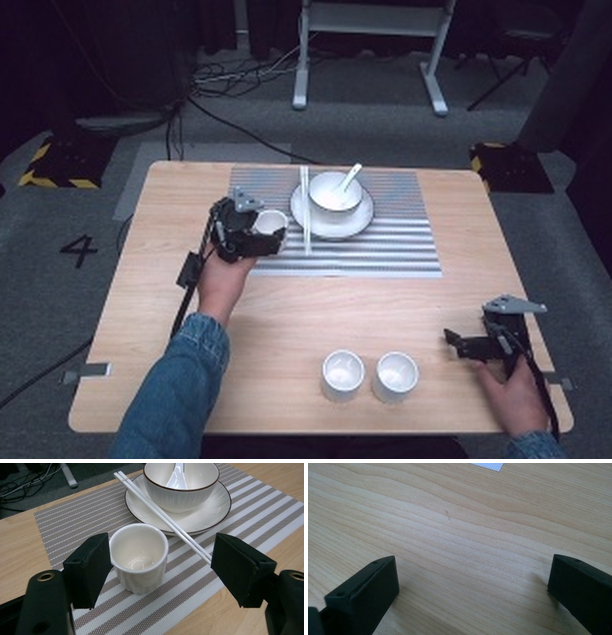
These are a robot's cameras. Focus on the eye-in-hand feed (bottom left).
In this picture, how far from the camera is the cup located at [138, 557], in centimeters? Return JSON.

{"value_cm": 23.0}

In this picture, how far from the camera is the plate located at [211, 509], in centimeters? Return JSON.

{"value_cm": 27.8}

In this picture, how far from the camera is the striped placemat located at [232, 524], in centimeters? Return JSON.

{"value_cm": 27.3}

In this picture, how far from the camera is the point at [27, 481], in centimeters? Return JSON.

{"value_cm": 153.1}

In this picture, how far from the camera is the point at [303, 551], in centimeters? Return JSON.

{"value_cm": 24.0}

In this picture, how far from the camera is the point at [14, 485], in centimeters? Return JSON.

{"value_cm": 148.9}

